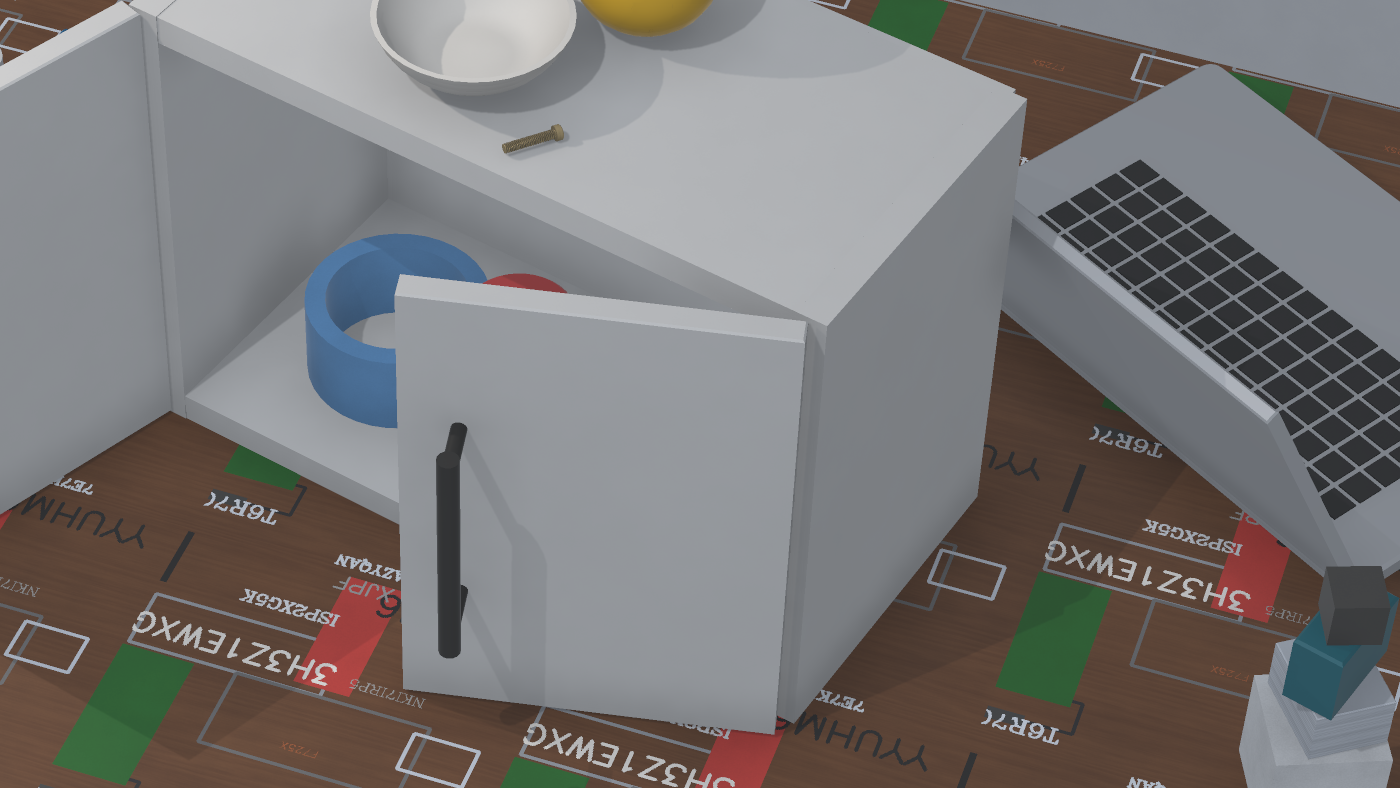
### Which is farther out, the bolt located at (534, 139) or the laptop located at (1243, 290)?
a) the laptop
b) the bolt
a

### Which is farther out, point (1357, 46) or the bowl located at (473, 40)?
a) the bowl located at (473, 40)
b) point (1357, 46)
b

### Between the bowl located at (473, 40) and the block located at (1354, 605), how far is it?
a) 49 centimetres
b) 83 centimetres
a

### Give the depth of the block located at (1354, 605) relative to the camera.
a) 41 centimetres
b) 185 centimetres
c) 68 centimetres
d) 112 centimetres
b

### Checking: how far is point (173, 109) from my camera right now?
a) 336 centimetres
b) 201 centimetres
b

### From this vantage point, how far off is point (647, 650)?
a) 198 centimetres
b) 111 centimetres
a

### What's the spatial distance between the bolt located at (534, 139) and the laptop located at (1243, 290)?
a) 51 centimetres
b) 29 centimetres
a

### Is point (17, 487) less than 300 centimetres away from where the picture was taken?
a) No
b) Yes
b

